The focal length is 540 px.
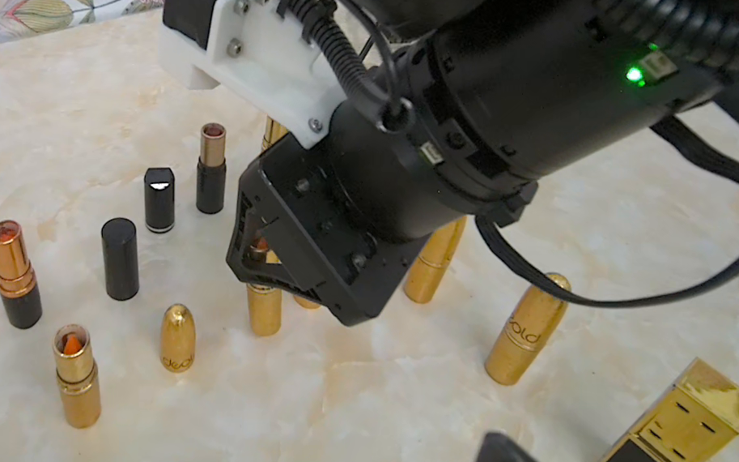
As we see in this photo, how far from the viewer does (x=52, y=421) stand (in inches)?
10.00

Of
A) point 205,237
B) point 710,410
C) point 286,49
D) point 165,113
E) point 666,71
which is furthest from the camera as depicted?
point 165,113

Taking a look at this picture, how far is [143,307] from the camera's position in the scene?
312 mm

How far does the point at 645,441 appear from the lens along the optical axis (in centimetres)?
29.9

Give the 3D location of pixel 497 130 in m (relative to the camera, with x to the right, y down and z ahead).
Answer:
(0.031, -0.025, 0.155)

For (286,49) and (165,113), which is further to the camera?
(165,113)

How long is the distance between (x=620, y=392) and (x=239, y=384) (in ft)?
0.696

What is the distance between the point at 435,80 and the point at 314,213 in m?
0.061

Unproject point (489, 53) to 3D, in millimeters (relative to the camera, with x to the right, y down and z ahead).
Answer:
(28, -42, 147)

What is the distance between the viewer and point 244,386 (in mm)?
299

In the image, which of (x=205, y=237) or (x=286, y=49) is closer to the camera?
(x=286, y=49)

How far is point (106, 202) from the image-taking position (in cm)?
35.7

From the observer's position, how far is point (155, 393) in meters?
0.281

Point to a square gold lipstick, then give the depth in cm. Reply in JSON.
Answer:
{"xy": [676, 435], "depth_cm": 28.8}

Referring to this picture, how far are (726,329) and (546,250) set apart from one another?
0.338 feet

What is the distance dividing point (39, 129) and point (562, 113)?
39.7cm

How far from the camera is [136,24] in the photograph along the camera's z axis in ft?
1.743

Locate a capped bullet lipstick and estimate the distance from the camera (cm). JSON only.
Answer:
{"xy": [524, 330], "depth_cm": 31.8}

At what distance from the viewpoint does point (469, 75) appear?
152 millimetres
